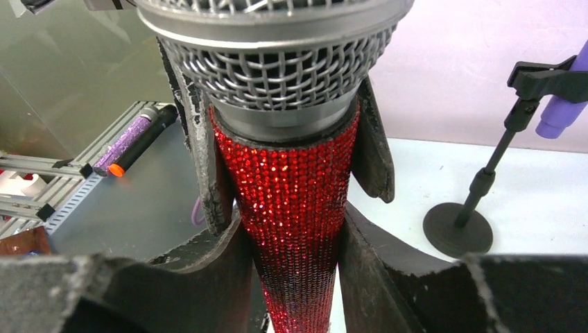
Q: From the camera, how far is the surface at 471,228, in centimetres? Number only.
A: 50.6
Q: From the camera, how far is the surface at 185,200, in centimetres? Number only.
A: 62.1
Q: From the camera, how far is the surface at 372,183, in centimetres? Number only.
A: 8.4
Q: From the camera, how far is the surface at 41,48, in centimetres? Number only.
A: 127.7
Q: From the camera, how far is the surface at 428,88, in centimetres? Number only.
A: 66.9
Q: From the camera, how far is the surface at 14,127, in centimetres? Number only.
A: 153.1
